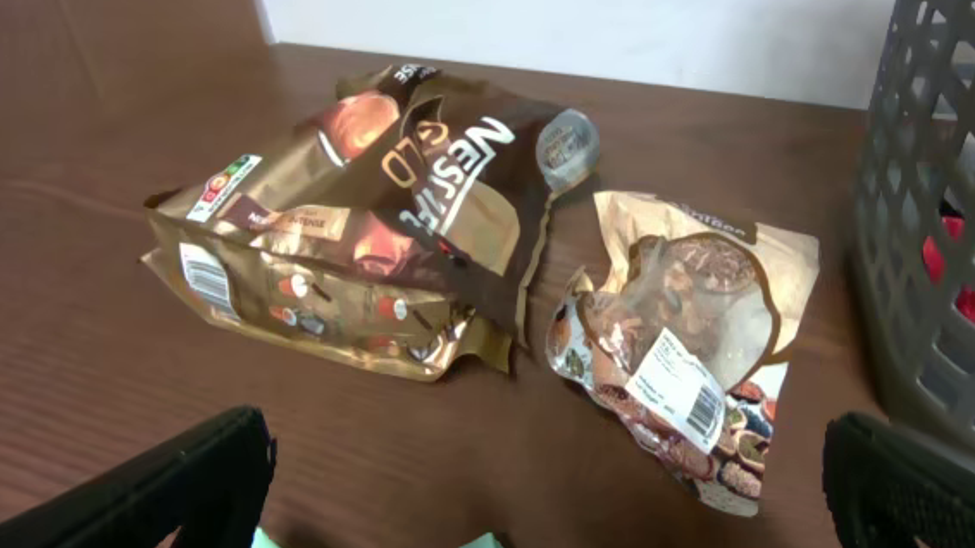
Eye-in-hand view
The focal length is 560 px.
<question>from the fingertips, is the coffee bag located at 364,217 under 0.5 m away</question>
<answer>Yes</answer>
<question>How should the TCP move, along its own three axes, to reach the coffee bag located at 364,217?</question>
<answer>Left by 9.0 cm, down by 3.8 cm, forward by 18.4 cm</answer>
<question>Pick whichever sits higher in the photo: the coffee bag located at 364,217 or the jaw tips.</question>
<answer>The coffee bag located at 364,217</answer>
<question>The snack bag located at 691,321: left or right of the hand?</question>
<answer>Right</answer>
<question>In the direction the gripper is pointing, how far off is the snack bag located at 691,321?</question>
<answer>18.2 cm</answer>
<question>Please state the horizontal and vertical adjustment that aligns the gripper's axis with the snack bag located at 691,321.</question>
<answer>Right by 7.8 cm, down by 9.8 cm</answer>
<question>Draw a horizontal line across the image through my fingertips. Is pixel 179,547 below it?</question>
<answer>Yes</answer>
